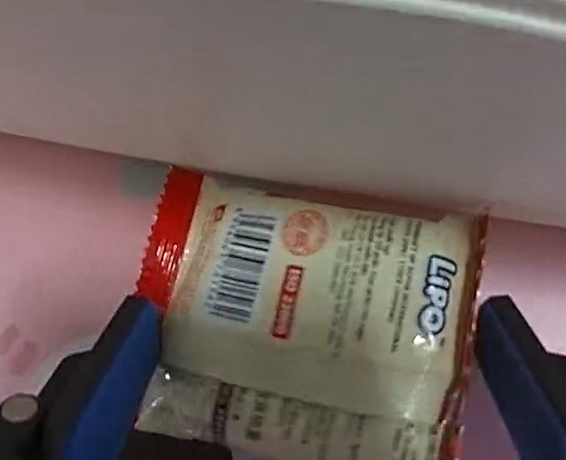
**Question:** Need to know if the surface at 88,451 is further from the camera than the surface at 147,157.
**Answer:** No

**Question:** Distance of the surface at 111,279 from the lens? Measure in cm. Reply in plain English.
**Answer:** About 13.6 cm from the camera.

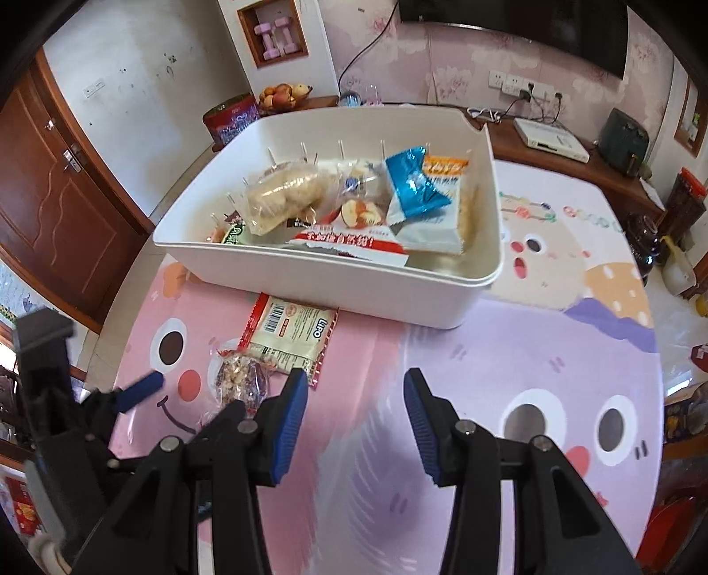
**Question:** Need to know if the surface at 519,275 is further from the camera than the surface at 248,405.
**Answer:** Yes

**Question:** Distance of the surface at 383,305 from the lens? Measure in cm. Reply in plain English.
**Answer:** About 19.6 cm from the camera.

